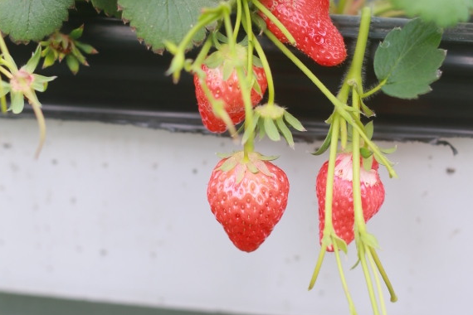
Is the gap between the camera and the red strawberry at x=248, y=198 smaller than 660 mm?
yes

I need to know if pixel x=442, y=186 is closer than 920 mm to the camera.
yes

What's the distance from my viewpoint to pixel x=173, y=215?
447 mm

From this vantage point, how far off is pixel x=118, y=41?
380 mm

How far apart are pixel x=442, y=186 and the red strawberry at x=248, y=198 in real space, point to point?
124 mm

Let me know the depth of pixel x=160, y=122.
422 mm

